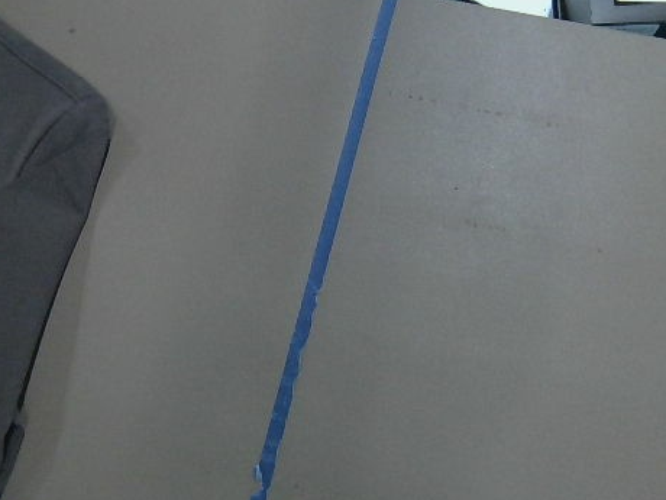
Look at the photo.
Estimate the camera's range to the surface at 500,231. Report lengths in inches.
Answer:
approximately 17.2 inches
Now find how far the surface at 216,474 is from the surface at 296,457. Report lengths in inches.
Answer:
approximately 2.0 inches
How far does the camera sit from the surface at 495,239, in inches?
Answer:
approximately 17.1 inches
